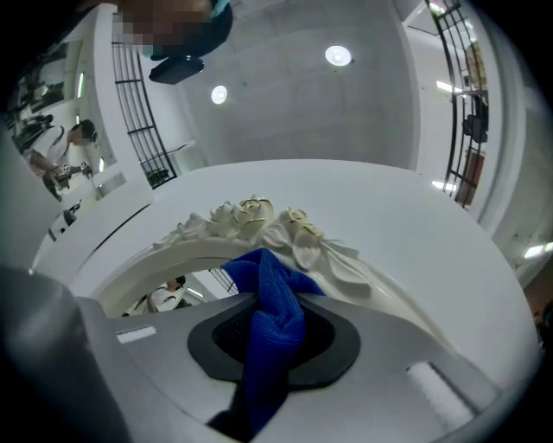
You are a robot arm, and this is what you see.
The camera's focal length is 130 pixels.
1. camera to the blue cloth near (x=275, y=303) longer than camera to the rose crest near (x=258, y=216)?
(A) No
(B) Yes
(A) No
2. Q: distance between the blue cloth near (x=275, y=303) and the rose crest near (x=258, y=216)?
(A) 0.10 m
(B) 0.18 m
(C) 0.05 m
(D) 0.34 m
(A) 0.10 m
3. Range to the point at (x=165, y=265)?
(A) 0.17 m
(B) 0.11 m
(A) 0.17 m
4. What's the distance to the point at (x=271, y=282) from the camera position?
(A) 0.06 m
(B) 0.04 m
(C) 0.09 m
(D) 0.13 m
(C) 0.09 m
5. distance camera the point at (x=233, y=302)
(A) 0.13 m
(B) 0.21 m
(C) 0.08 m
(C) 0.08 m
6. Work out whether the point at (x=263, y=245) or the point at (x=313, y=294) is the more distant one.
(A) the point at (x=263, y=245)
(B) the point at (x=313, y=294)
(A) the point at (x=263, y=245)
